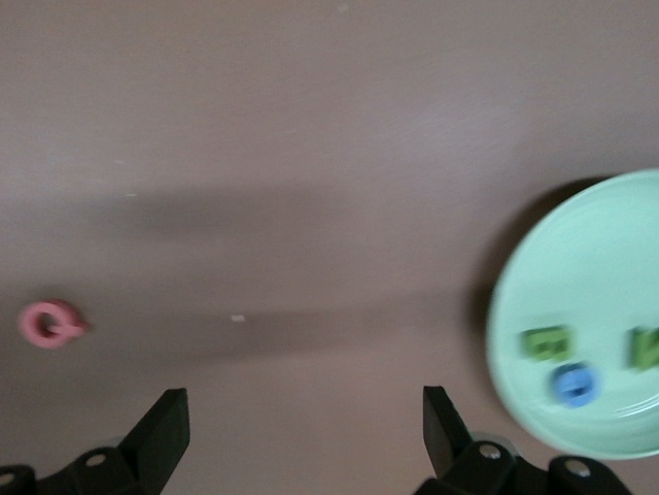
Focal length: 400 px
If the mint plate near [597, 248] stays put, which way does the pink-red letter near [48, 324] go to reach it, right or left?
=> Right.
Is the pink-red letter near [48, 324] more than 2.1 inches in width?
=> No.
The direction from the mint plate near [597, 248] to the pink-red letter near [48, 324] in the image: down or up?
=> Down.
